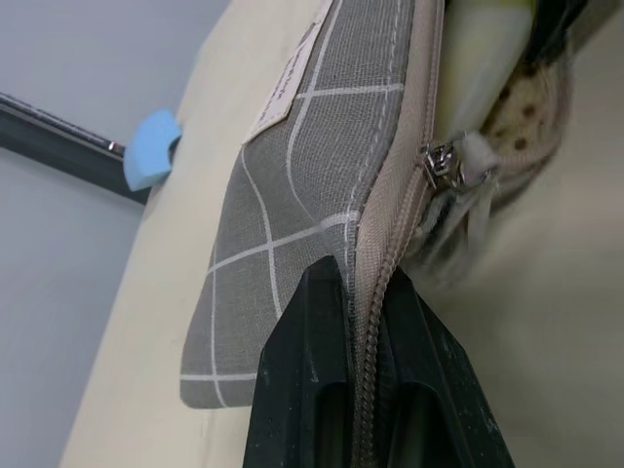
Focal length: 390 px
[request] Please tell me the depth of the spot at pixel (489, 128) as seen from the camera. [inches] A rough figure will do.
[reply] 5
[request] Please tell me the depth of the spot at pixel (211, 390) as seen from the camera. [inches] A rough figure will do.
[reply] 6
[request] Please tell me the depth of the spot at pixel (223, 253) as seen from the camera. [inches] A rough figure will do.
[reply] 6
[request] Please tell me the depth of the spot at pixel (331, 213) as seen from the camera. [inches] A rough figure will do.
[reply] 3
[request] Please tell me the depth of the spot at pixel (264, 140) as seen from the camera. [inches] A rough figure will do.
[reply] 5
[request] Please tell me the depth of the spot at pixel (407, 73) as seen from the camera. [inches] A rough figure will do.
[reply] 4
